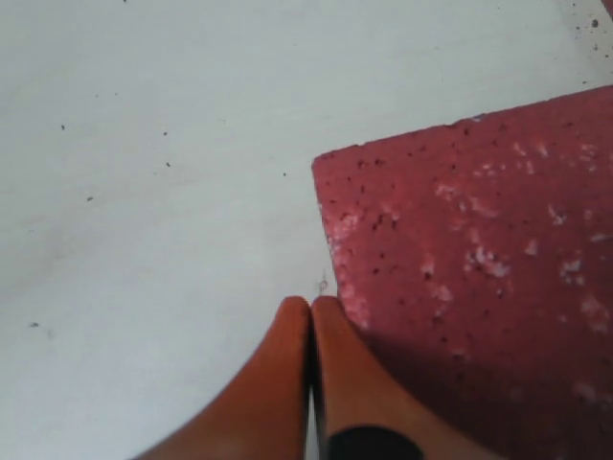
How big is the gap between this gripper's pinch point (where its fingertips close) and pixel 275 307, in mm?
41

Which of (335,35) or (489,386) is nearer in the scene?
(489,386)

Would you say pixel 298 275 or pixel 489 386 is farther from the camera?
pixel 298 275

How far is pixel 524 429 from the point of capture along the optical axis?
94mm

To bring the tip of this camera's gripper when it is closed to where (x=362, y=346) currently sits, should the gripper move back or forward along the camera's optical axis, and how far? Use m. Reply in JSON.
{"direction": "back", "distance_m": 0.030}

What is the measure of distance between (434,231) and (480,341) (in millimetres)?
26

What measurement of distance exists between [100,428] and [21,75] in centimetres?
15.1

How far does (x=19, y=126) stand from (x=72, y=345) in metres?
0.096

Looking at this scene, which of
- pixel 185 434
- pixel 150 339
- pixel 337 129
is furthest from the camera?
pixel 337 129

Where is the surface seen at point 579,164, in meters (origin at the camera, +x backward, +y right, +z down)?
(-0.116, 0.067, -0.011)

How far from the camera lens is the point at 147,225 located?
0.174 m

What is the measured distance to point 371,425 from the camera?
6.5 centimetres

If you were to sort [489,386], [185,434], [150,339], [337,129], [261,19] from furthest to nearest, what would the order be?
[261,19] → [337,129] → [150,339] → [489,386] → [185,434]

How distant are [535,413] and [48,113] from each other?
0.657 ft

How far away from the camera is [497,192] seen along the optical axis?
4.52 inches

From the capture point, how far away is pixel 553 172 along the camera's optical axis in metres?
0.115

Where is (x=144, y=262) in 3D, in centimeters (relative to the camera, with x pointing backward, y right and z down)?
(-16.9, -5.8, 1.9)

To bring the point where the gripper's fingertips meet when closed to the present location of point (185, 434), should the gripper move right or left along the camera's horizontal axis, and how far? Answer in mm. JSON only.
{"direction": "left", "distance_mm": 18}

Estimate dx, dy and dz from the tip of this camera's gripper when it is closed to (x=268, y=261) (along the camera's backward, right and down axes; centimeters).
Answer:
(-4.5, -1.4, -1.3)

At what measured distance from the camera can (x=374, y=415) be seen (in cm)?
6.8

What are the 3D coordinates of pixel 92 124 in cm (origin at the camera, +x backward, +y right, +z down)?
(-19.3, -8.7, -3.4)

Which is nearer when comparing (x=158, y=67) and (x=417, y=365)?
(x=417, y=365)

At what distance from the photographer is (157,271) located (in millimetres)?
168

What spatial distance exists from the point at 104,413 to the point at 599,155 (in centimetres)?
16.0

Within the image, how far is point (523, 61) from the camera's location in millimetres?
185

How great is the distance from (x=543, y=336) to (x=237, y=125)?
13.0 centimetres

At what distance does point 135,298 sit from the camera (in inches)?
6.48
